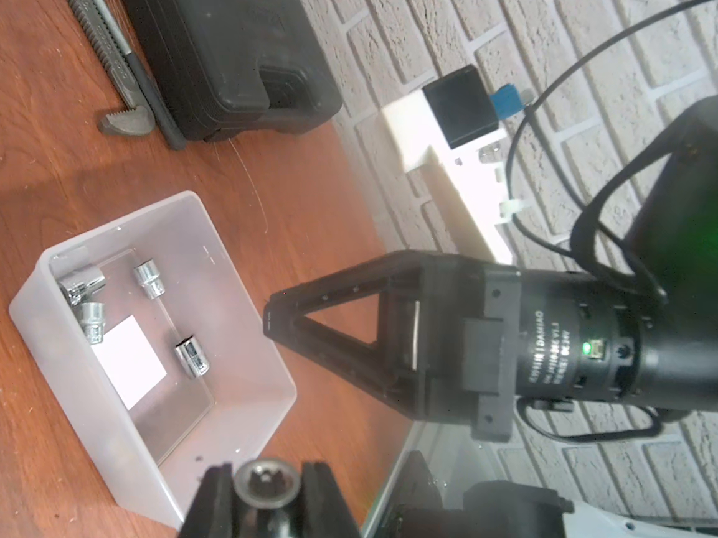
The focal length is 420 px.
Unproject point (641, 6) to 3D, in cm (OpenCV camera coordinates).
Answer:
(29.5, -26.8, 51.0)

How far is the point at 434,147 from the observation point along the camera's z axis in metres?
0.204

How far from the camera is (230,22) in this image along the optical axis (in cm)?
34.1

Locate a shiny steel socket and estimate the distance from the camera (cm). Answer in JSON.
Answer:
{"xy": [267, 529], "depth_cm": 6.8}

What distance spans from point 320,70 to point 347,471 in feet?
1.319

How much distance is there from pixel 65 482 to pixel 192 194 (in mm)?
166

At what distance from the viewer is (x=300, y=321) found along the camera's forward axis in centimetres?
21.3

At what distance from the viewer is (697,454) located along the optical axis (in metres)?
0.650

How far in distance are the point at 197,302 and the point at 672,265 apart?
9.95 inches

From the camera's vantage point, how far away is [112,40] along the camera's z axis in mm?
294

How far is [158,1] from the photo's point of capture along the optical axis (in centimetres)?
30.3

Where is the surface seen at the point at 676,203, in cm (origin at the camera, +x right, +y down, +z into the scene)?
(11.9, -2.5, 19.0)

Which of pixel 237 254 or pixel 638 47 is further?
pixel 638 47

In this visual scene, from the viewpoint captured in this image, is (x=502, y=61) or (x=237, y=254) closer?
(x=237, y=254)

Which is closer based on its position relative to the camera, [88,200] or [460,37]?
[88,200]

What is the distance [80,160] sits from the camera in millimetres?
256

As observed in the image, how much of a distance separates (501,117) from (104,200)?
252 millimetres

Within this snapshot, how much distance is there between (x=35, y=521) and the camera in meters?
0.189
